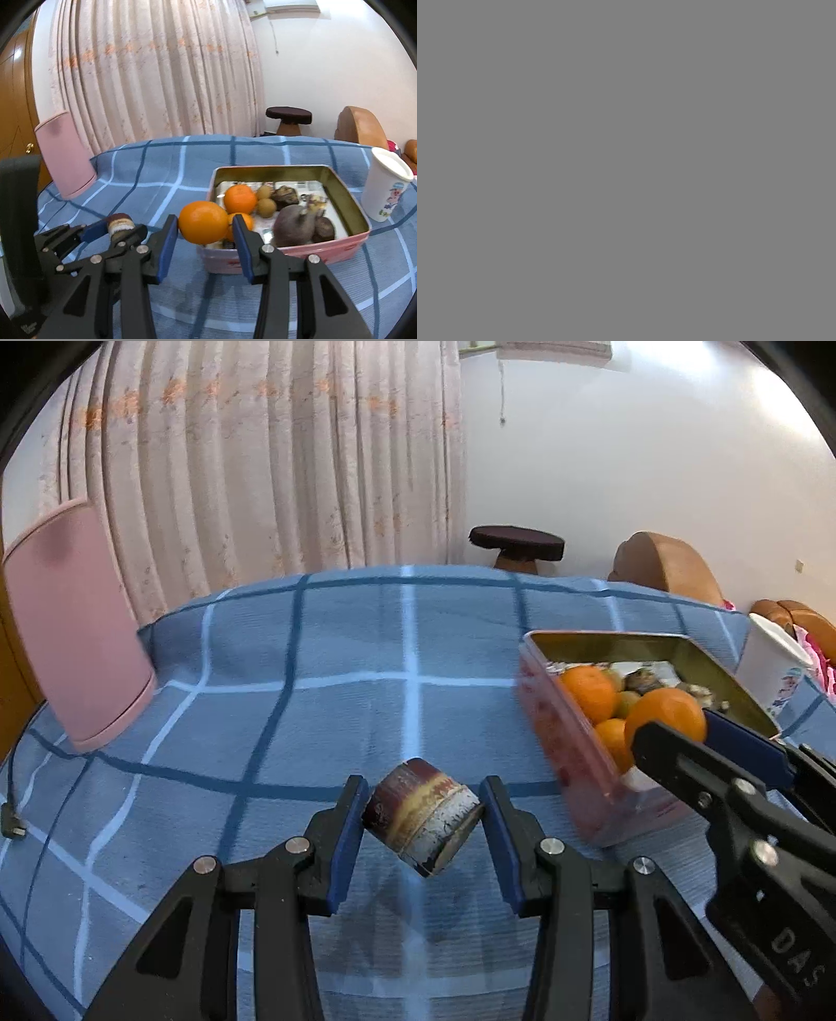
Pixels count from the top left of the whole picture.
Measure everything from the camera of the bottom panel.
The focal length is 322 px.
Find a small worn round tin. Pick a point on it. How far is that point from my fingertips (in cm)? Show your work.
Where the fingertips would meet: pixel (420, 785), depth ≈ 13.1 cm
Small worn round tin: pixel (422, 814), depth ≈ 9.4 cm
Ahead = object depth - fingertip depth = 9.4 - 13.1 = -3.7 cm
Right of the fingertips ≈ 0.1 cm
Down from the fingertips ≈ 0.0 cm
Straight-line distance = √(ahead² + right² + down²) = √((-3.7)² + 0.1² + 0.0²) = 3.7 cm
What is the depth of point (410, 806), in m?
0.096
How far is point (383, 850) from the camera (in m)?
0.145
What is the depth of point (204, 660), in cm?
26.9
